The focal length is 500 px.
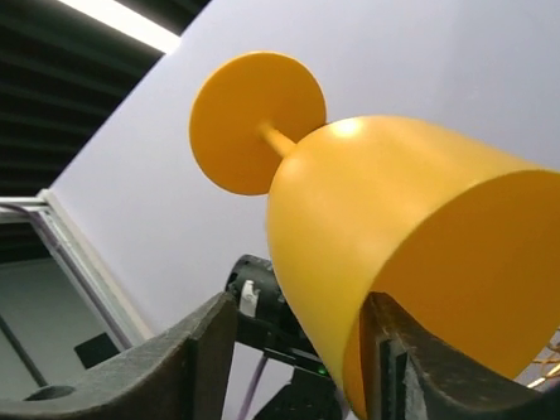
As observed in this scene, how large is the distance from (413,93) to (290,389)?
1.452 feet

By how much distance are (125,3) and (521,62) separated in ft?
7.010

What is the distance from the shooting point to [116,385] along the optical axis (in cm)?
7.5

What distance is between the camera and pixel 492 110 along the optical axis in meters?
0.621

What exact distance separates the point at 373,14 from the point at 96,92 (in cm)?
231.5

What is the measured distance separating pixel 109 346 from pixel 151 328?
0.153 m

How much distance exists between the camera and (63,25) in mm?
2266

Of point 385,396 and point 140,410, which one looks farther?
point 385,396

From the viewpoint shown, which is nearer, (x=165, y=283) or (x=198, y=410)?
(x=198, y=410)

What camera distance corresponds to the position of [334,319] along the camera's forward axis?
0.446 ft

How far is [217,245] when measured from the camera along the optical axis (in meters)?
0.776

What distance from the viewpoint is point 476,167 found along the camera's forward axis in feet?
0.438

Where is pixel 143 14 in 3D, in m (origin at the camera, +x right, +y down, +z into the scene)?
(-0.641, -0.919, 2.465)

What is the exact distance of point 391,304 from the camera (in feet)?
0.407

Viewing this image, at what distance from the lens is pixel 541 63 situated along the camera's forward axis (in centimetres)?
59.8

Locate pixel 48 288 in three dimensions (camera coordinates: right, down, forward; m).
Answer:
(-1.456, 0.498, 3.227)

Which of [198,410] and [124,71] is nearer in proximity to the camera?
[198,410]
